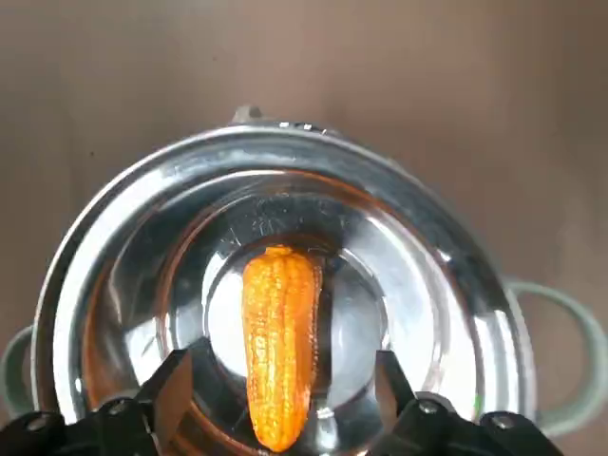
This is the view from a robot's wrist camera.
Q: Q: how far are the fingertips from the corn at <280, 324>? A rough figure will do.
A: around 5 cm
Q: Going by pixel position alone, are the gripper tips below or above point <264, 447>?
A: above
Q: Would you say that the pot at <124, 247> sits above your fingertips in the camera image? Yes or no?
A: yes
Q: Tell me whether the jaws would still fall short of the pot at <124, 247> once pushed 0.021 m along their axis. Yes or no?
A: yes
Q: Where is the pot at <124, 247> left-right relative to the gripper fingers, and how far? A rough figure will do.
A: left by 9 cm
